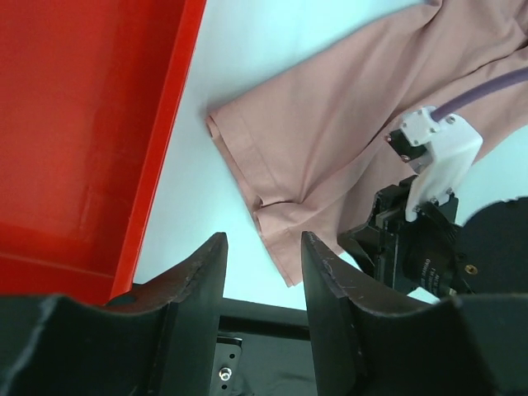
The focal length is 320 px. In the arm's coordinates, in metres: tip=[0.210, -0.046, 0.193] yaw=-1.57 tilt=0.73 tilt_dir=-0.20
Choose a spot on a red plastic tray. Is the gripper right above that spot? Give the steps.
Red plastic tray: at (94, 70)
Spot straight below the gripper: (232, 184)
Error right in the image ≈ -0.119 m
Error up in the image ≈ 0.105 m
Image right, in the arm's axes = (cos(yaw), sin(yaw)) = (cos(-1.57), sin(-1.57)) = (0.001, -1.000)
Image up, in the arm's axes = (-sin(yaw), cos(yaw)) = (1.000, 0.001)
Move = error right × image right + error up × image up = -0.119 × (0.001, -1.000) + 0.105 × (1.000, 0.001) = (0.105, 0.119) m
New position = tip + move = (0.210, -0.046) + (0.105, 0.119) = (0.315, 0.073) m
Distance to move = √(0.105² + 0.119²) = 0.159 m
Lined up (within 0.02 m)? 0.159 ≥ 0.02, so no
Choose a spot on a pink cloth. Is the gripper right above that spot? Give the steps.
Pink cloth: at (303, 148)
Spot straight below the gripper: (232, 184)
Error right in the image ≈ 0.073 m
Error up in the image ≈ 0.036 m
Image right, in the arm's axes = (cos(yaw), sin(yaw)) = (cos(-1.57), sin(-1.57)) = (0.001, -1.000)
Image up, in the arm's axes = (-sin(yaw), cos(yaw)) = (1.000, 0.001)
Move = error right × image right + error up × image up = 0.073 × (0.001, -1.000) + 0.036 × (1.000, 0.001) = (0.036, -0.073) m
New position = tip + move = (0.210, -0.046) + (0.036, -0.073) = (0.246, -0.119) m
Distance to move = √(0.036² + (-0.073)²) = 0.081 m
Lined up (within 0.02 m)? 0.081 ≥ 0.02, so no
